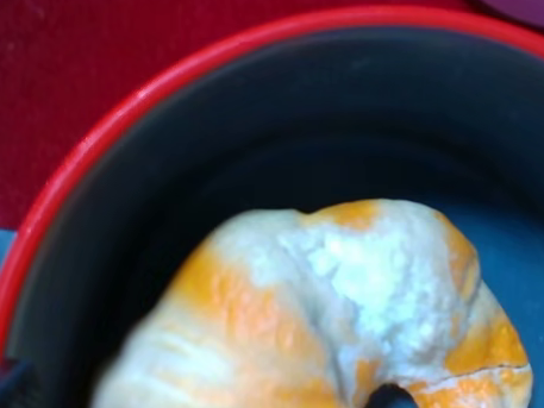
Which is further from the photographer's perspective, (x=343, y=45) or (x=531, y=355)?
(x=531, y=355)

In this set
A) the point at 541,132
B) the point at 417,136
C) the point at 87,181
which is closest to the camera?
the point at 87,181

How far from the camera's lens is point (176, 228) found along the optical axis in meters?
0.188

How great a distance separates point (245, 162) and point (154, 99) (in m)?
0.056

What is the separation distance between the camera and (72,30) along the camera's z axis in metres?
0.203

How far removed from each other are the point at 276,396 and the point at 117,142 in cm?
5.8

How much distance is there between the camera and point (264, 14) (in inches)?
8.07

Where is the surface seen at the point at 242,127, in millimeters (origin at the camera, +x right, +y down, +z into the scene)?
(-7, -17, 166)

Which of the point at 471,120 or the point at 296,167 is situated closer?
the point at 471,120

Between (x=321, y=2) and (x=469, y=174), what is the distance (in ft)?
0.208

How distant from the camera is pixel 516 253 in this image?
192 mm

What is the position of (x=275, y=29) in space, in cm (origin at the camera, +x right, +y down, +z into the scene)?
(0.1, -3.2, 13.6)

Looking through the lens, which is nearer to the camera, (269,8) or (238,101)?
(238,101)

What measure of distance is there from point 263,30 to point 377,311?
6.6 centimetres

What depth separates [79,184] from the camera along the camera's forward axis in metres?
0.132

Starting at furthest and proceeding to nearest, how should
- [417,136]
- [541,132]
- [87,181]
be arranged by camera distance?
1. [417,136]
2. [541,132]
3. [87,181]

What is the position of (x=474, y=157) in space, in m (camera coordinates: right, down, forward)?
(0.052, -0.012, 0.184)

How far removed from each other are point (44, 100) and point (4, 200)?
2.9cm

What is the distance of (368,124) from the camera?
18.2cm

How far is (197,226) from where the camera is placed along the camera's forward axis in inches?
7.46

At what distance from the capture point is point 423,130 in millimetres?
181

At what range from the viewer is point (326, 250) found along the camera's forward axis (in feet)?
0.531

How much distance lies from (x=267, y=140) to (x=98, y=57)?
0.056 metres
